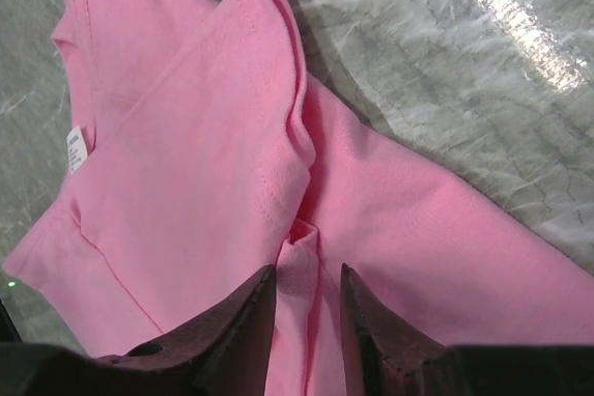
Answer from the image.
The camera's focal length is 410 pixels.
Which way across the photo must the white tag be dragged so that it reaches the pink cloth seen at (228,167)? Pick right or left.
(1) right (2) left
Answer: (1) right
Would the fingertips move past the pink cloth seen at (228,167) with the gripper advancing 3cm?
(1) No (2) Yes
Answer: (1) No
Does a forward move of 7cm take the gripper's fingertips past the white tag?
(1) Yes (2) No
Answer: (2) No
